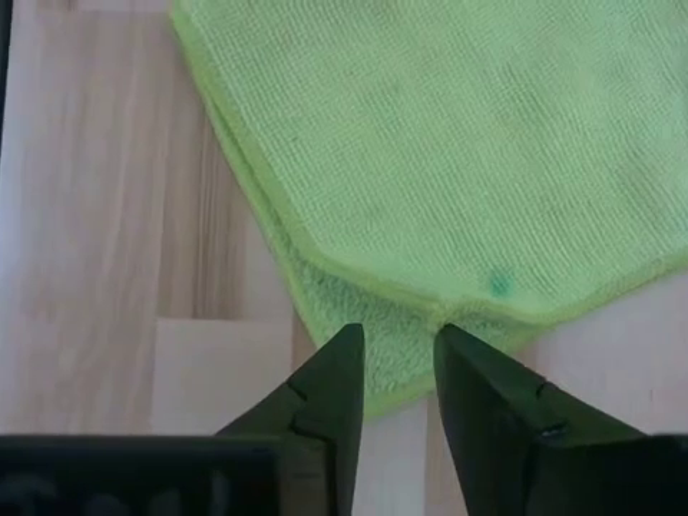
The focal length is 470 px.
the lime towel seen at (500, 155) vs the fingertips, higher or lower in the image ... Higher
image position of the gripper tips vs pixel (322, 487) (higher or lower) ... Higher
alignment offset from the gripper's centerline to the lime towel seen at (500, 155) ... Right: 0.04 m, then up: 0.03 m
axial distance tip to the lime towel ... 0.06 m
